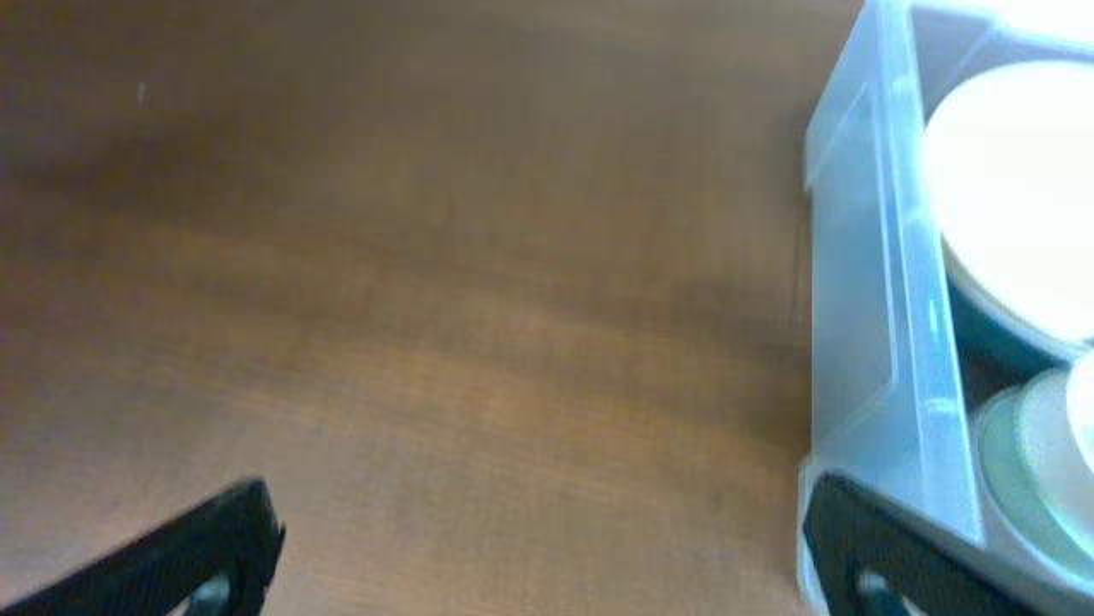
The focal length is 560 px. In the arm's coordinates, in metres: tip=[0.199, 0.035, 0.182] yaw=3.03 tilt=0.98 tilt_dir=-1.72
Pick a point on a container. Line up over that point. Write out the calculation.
Container: pixel (872, 257)
Going straight down, the gripper lands at: (522, 585)
Error right in the image ≈ 0.156 m
Error up in the image ≈ 0.133 m
Image right, in the arm's axes = (cos(yaw), sin(yaw)) = (cos(3.03), sin(3.03)) = (-0.994, 0.111)
Image up, in the arm's axes = (-sin(yaw), cos(yaw)) = (-0.111, -0.994)
Move = error right × image right + error up × image up = 0.156 × (-0.994, 0.111) + 0.133 × (-0.111, -0.994) = (-0.170, -0.115) m
Goal = tip + move = (0.199, 0.035) + (-0.170, -0.115) = (0.029, -0.080) m
Distance to move = √((-0.170)² + (-0.115)²) = 0.205 m
Lined up to begin with (within 0.02 m)? 0.205 ≥ 0.02, so no
